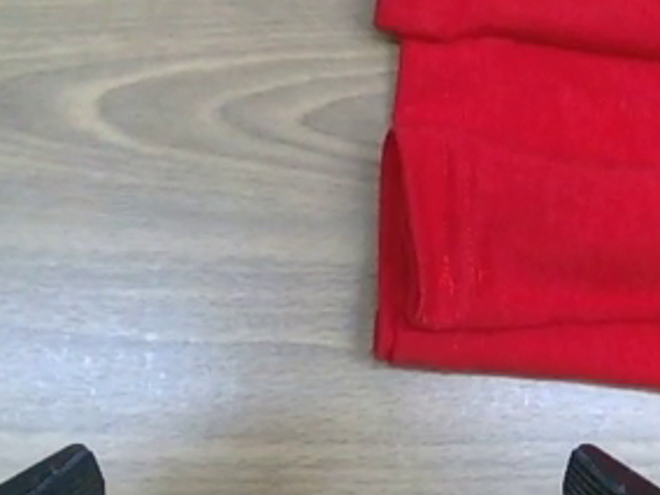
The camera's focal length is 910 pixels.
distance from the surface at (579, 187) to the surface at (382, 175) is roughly 5.6 centimetres
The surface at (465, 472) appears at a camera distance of 25.3 centimetres.
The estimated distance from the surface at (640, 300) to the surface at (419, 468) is 8.1 centimetres.
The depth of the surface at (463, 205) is 25.0 centimetres.
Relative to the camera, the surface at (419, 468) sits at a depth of 25.2 centimetres.
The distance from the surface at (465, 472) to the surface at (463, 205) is 7.5 centimetres.
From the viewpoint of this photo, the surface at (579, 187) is 25.9 centimetres away.
